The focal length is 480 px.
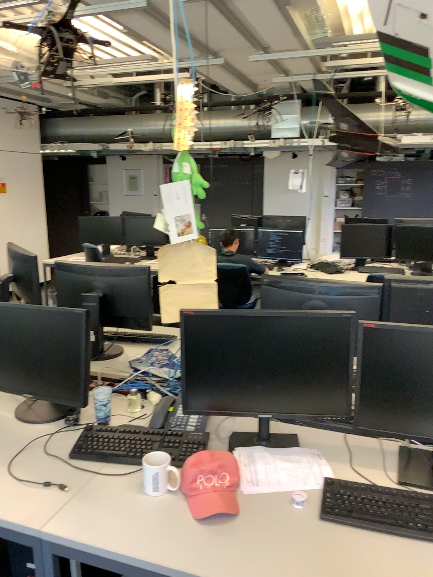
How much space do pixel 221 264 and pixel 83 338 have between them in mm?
2963

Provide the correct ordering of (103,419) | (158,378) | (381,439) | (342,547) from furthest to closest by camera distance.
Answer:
(158,378) → (103,419) → (381,439) → (342,547)

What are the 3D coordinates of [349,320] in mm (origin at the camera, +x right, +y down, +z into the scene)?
(420, 119, 1505)

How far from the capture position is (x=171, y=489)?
4.66 feet

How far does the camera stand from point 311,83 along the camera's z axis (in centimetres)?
444

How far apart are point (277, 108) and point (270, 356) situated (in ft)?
12.1

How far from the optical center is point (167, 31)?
12.8ft

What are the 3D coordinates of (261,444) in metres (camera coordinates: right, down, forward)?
(0.16, 0.55, 1.63)

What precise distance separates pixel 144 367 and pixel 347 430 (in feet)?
3.21

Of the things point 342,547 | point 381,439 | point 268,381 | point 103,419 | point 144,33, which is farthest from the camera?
point 144,33

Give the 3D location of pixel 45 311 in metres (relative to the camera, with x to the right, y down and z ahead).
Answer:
(-0.66, 0.11, 1.85)

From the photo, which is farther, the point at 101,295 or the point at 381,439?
the point at 101,295

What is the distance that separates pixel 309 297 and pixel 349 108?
9.66ft

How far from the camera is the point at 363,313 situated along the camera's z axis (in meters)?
2.08

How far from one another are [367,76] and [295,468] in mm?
3784

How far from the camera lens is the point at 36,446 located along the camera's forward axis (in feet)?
5.48

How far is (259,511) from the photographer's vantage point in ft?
4.39

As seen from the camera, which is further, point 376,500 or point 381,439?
point 381,439

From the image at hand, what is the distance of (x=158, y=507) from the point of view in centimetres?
135

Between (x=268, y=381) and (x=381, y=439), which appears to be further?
(x=381, y=439)

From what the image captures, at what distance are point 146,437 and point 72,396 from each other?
355 mm

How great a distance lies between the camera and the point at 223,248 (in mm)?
4746

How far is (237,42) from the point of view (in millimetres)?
4191
